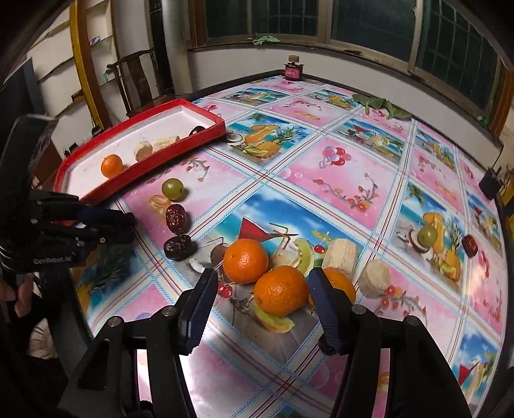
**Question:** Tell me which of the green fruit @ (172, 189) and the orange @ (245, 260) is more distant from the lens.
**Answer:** The green fruit.

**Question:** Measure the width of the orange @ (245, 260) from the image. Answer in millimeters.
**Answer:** 33 mm.

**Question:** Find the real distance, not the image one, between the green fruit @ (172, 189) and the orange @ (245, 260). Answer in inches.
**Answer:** 4.7 in.

